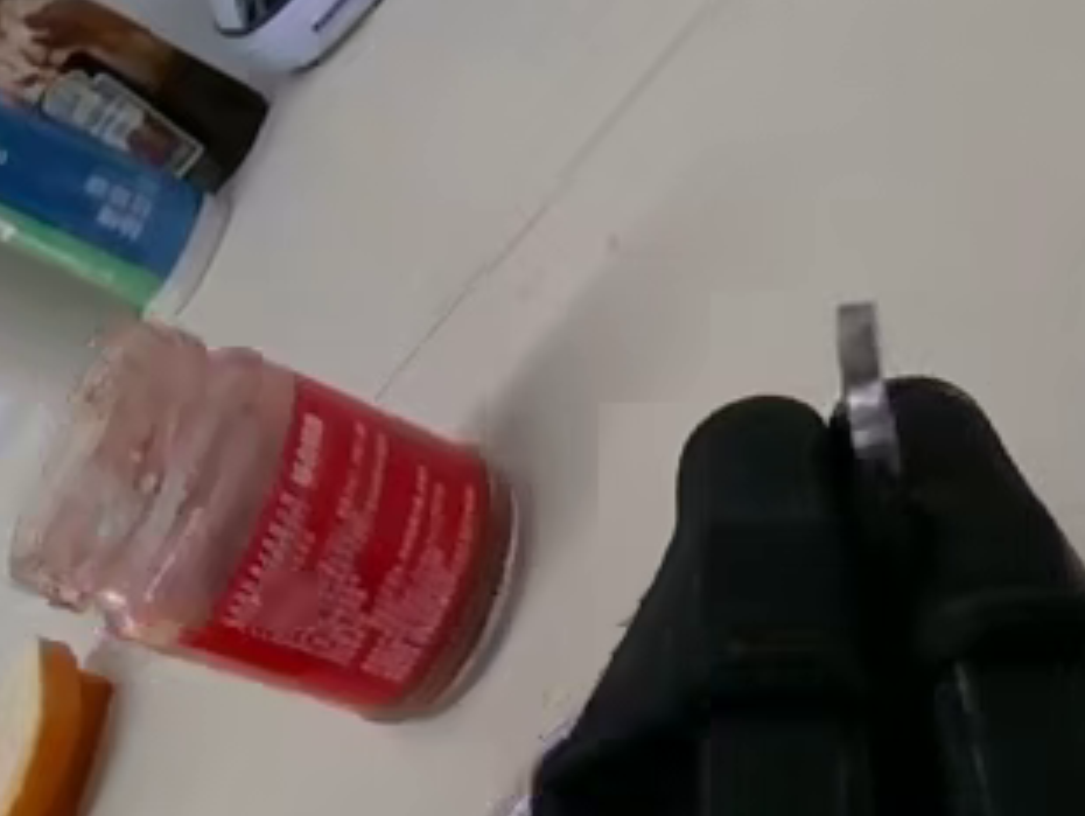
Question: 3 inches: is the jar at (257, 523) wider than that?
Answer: No

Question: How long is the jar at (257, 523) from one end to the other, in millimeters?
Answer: 85 millimeters

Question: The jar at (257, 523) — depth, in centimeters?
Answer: 24.1 centimeters

